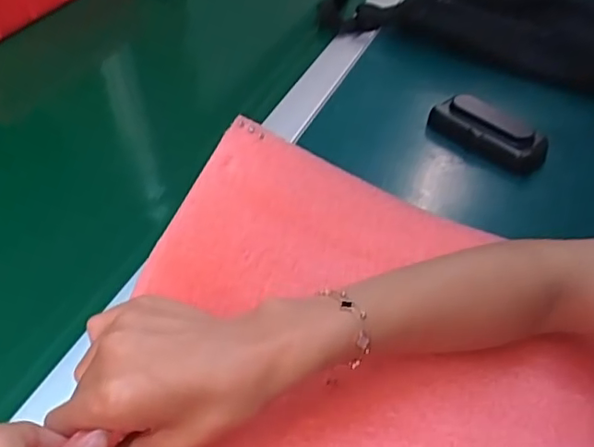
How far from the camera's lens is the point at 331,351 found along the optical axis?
0.293m

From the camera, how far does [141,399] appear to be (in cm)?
26.3

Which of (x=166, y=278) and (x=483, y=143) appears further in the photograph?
(x=483, y=143)

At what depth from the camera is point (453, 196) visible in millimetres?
511

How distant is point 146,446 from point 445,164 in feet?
1.190

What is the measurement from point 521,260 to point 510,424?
0.309ft

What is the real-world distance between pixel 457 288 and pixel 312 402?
0.355ft

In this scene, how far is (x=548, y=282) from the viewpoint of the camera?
1.094 feet

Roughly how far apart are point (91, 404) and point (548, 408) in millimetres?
253

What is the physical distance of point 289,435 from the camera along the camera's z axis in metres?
0.333

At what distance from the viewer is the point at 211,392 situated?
0.894 feet

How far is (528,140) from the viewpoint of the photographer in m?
0.496

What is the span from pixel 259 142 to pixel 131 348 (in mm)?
192

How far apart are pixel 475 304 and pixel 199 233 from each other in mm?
174

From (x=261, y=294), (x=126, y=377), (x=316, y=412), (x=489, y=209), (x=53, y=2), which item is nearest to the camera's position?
(x=126, y=377)

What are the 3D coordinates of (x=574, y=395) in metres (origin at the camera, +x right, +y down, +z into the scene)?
(0.165, 0.102, 0.348)

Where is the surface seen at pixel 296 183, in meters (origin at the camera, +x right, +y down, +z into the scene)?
(0.000, -0.029, 0.420)

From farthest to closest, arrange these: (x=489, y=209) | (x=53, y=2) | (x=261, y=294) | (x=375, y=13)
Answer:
(x=53, y=2)
(x=375, y=13)
(x=489, y=209)
(x=261, y=294)

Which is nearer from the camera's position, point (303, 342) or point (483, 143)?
point (303, 342)

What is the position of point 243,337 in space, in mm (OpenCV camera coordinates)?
(-27, 56, 289)

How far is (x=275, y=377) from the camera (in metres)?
0.283

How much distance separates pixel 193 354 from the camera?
28.0 centimetres

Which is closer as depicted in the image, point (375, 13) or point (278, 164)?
point (278, 164)
